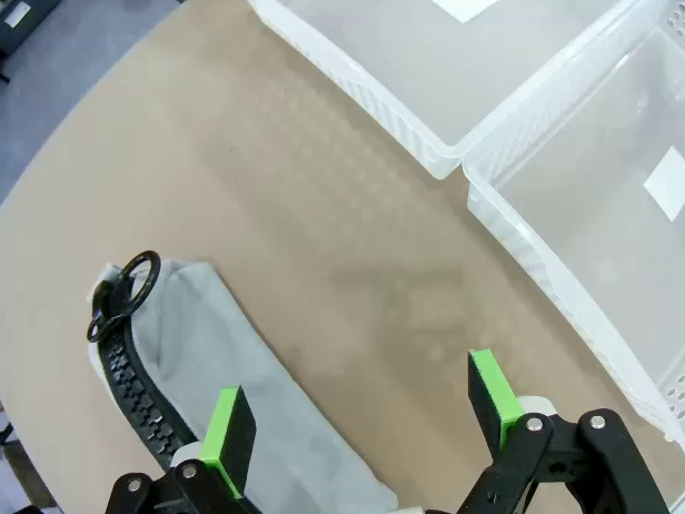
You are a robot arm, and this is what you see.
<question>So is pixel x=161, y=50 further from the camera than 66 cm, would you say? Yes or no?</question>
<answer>no</answer>
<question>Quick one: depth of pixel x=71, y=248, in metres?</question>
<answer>The depth is 0.284 m.</answer>
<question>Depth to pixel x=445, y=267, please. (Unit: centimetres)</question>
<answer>24.0 cm or so.</answer>
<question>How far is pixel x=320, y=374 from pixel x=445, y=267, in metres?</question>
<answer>About 0.101 m apart.</answer>
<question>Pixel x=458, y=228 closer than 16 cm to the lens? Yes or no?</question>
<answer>no</answer>
